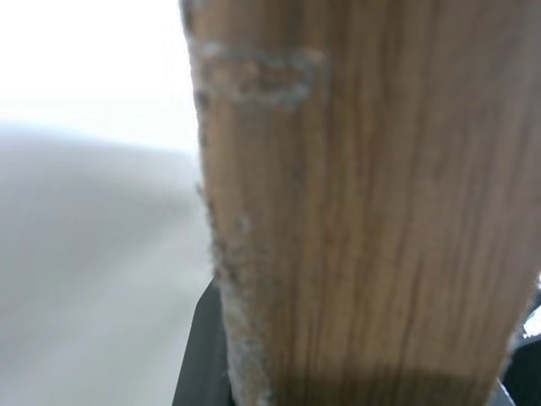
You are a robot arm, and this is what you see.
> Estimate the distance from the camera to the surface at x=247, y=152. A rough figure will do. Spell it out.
three centimetres
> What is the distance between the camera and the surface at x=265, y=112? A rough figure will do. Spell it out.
three centimetres
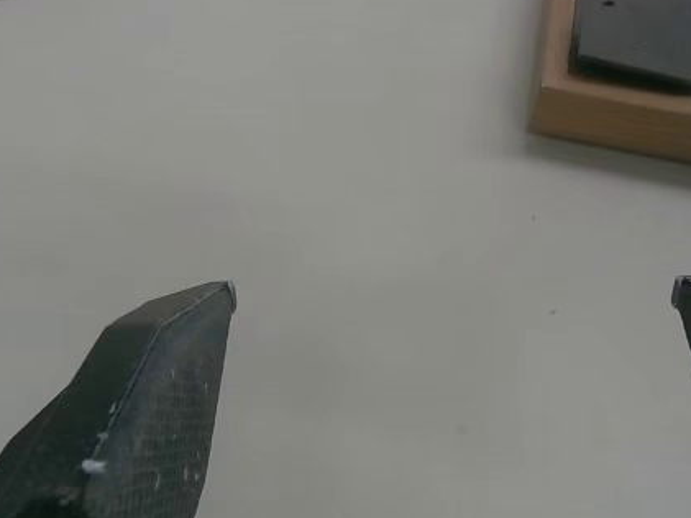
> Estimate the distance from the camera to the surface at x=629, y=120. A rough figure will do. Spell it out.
twenty-one centimetres
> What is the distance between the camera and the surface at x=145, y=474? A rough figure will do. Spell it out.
seven centimetres
